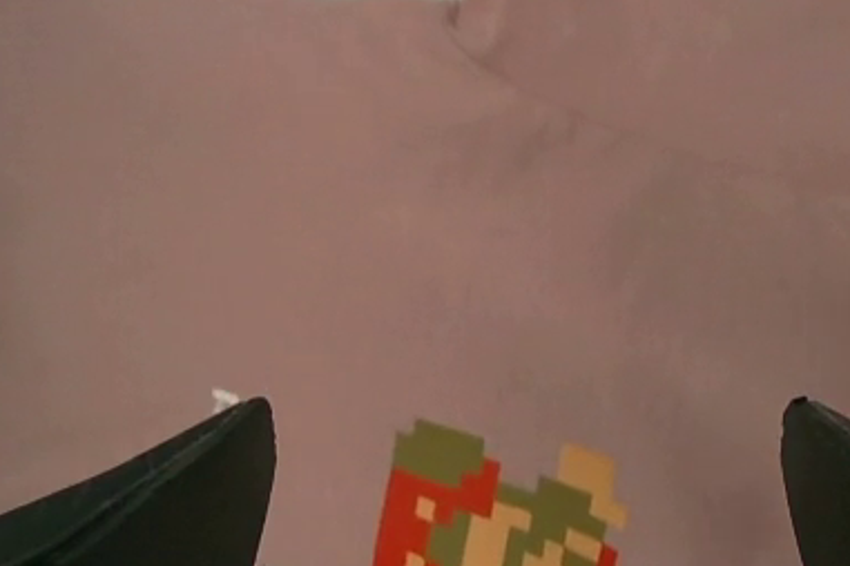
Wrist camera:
### How far forward along the gripper's pointing direction does the pink cloth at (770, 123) sit relative to the gripper's fingertips? Measure in mm.
133 mm

### Left or right of the claw is the pink cloth?
right

